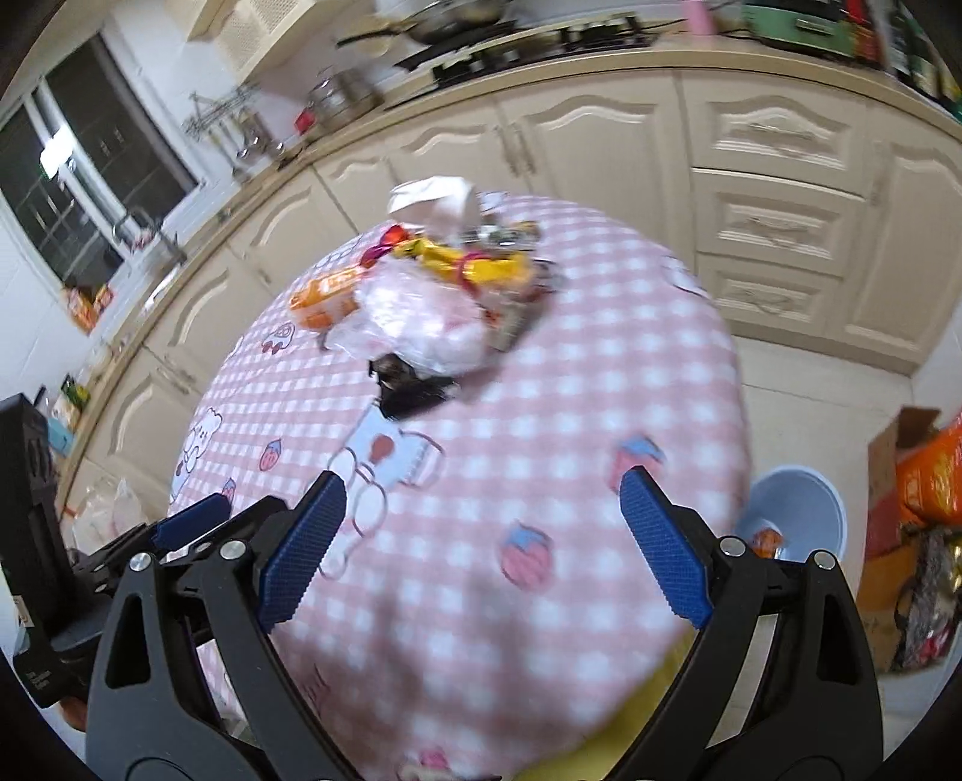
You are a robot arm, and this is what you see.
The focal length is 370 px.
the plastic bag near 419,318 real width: 5.5 centimeters
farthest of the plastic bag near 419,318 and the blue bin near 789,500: The blue bin
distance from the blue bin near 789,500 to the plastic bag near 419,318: 75.3 centimeters
